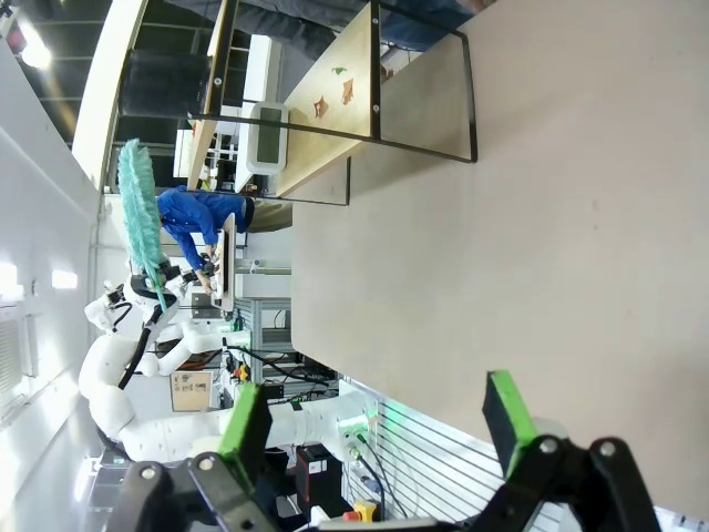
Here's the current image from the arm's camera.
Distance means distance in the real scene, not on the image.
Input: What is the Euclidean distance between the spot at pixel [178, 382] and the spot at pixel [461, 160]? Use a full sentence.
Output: A string stretched from the spot at pixel [178, 382] to the spot at pixel [461, 160] would measure 301.9 cm.
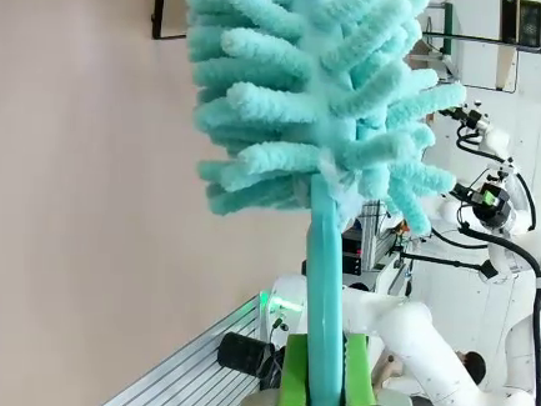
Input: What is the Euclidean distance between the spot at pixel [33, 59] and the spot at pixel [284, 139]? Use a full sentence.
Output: A string stretched from the spot at pixel [33, 59] to the spot at pixel [284, 139] would measure 29.0 cm.
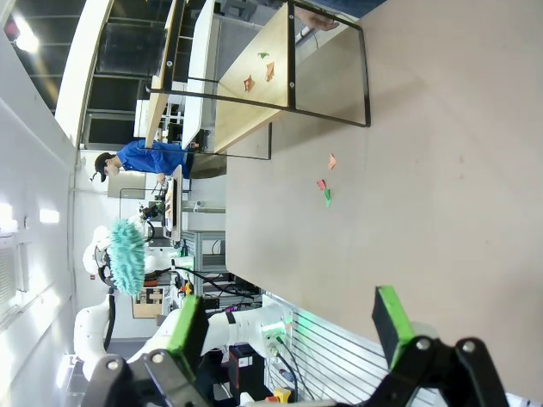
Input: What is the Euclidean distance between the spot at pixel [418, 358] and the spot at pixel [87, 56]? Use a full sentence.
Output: A string stretched from the spot at pixel [418, 358] to the spot at pixel [87, 56] would measure 562.3 cm.
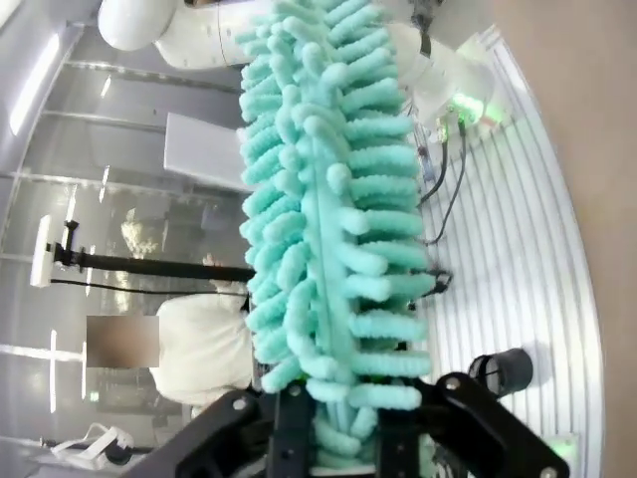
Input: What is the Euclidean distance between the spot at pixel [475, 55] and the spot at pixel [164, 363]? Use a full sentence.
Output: A string stretched from the spot at pixel [475, 55] to the spot at pixel [164, 363] would measure 152.0 cm.
